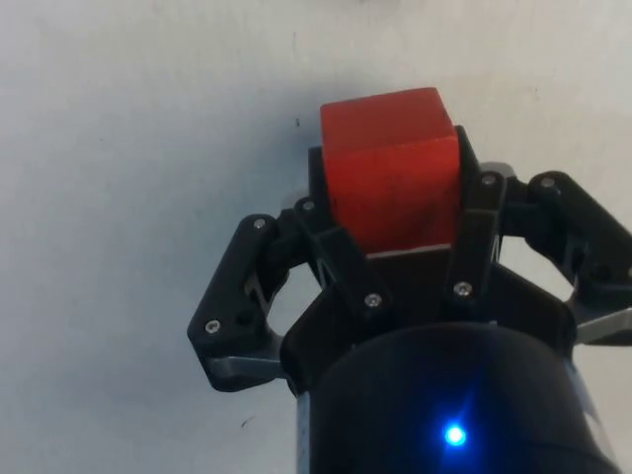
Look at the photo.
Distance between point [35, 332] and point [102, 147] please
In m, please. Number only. 0.152
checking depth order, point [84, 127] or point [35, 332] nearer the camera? point [84, 127]
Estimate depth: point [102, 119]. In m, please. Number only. 0.321
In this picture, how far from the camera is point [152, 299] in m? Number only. 0.392
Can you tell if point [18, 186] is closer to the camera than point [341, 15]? no
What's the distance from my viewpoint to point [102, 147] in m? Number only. 0.330
